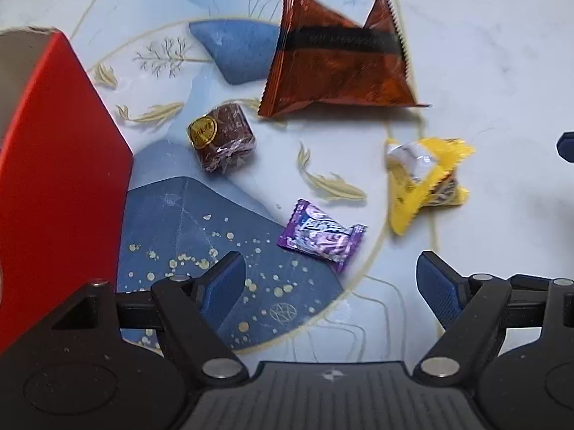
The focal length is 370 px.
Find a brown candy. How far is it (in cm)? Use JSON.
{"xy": [219, 142], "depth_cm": 19.4}
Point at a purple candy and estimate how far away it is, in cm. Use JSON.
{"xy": [321, 235], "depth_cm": 19.3}
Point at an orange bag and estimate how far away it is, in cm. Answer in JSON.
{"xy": [338, 62], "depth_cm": 21.0}
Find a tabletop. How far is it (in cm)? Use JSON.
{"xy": [510, 46], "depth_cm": 30.5}
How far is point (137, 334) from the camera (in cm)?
16.5
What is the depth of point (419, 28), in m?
0.30
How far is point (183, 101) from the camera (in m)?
0.23
